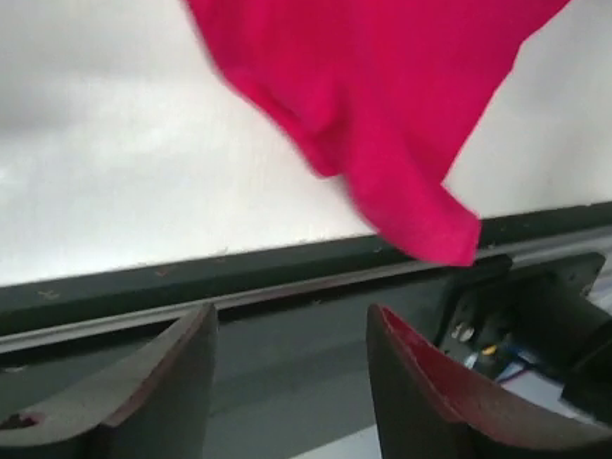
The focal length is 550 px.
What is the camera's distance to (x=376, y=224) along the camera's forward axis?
0.273 meters

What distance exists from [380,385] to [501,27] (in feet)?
0.771

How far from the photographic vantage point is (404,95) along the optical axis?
0.258 metres

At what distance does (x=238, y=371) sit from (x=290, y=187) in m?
0.105

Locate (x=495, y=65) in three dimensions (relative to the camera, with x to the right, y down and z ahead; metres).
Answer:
(0.096, -0.083, 0.284)

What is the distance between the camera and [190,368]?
3.81 inches

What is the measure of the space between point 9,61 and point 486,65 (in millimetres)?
216

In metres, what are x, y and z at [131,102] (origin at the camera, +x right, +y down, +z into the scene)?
(-0.060, -0.043, 0.189)

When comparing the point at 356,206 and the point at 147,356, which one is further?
the point at 356,206

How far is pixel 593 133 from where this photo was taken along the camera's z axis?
38.2 centimetres

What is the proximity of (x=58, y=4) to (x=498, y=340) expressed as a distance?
380 millimetres

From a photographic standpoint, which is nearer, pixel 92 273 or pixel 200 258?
pixel 92 273

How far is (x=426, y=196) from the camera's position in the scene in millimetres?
268

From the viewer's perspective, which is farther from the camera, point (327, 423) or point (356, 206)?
point (327, 423)

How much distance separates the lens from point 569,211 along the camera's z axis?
0.429 meters

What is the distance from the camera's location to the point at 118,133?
0.192 meters

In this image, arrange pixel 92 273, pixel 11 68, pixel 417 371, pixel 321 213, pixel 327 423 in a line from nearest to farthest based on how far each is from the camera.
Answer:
1. pixel 417 371
2. pixel 11 68
3. pixel 92 273
4. pixel 321 213
5. pixel 327 423

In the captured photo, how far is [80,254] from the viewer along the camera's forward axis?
0.677 feet

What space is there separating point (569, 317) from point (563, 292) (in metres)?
0.026

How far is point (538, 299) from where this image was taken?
41.2 cm

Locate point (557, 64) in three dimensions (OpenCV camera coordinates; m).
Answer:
(0.143, -0.094, 0.318)

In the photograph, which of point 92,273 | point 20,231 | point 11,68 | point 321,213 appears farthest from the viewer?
point 321,213

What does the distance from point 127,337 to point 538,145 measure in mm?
269
